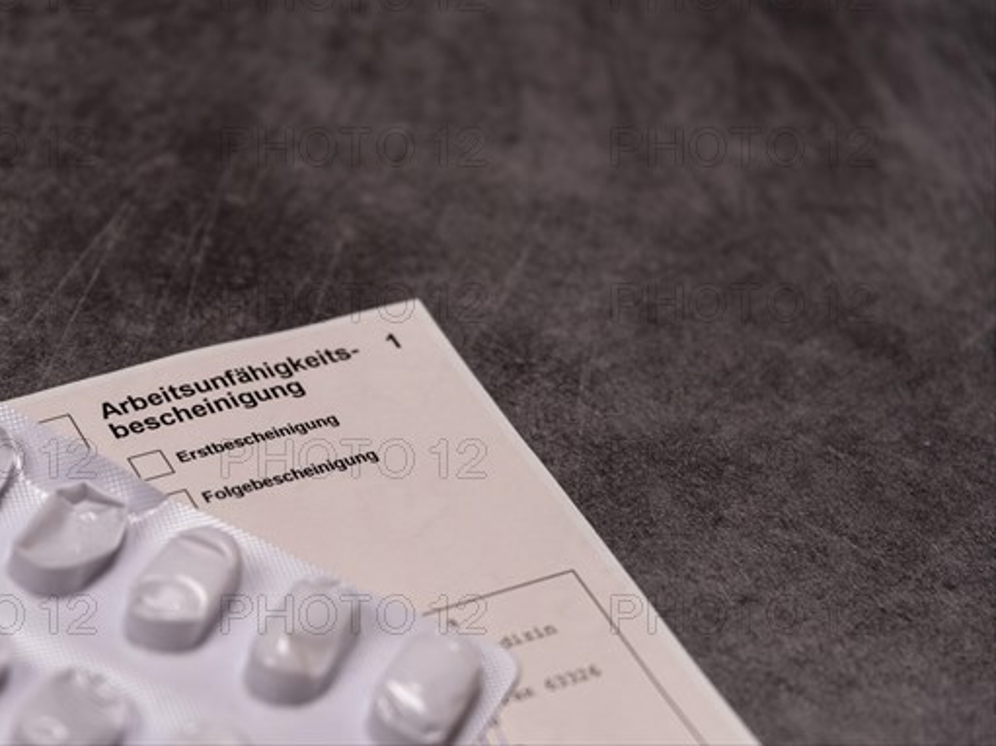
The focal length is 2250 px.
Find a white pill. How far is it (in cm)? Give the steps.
Pixel: (303, 643)
Edges: (264, 698), (344, 587)
Size in the image = sqrt((344 - 264)^2 + (698 - 587)^2) = 137 px
Physical size: about 1.7 cm
Distance = focal length * physical size / size in the image = 2250 * 1.7 / 137 = 27.9 cm
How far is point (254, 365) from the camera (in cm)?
34.1
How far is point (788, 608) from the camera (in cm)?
31.5
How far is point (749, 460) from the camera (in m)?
0.34
